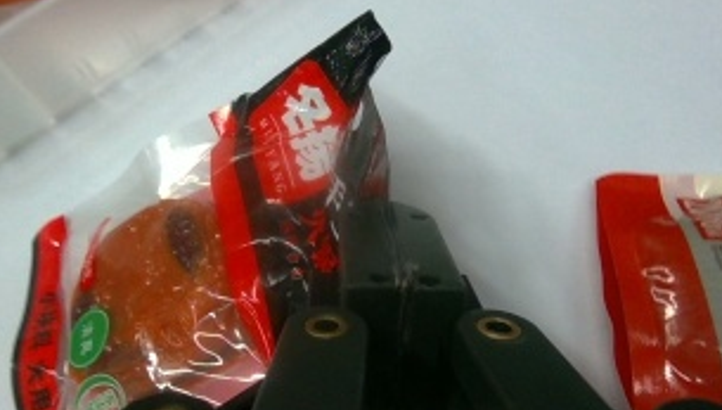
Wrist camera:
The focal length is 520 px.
In this image, which is closer: the spot at (450,351) or the spot at (654,228)?
The spot at (450,351)

In this image, which is closer: the red snack packet located at (185,283) or the spot at (13,216)?
The red snack packet located at (185,283)

In this image, which is closer: the spot at (353,231) or the spot at (564,171)?
The spot at (353,231)

In this image, which is closer: the spot at (233,50) or the spot at (50,401)?
The spot at (50,401)

How far do you reckon the red snack packet located at (185,283) is from the spot at (654,228)? No need to be exact.
0.13 m

